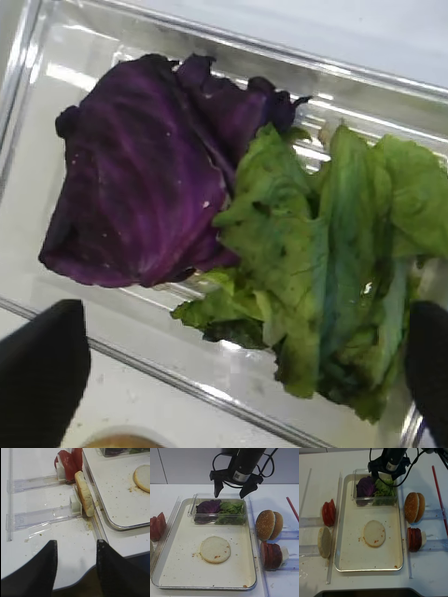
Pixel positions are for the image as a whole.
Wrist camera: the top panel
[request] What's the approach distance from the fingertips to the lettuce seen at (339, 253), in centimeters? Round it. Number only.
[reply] 6
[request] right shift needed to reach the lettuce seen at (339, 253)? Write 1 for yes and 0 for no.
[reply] 1
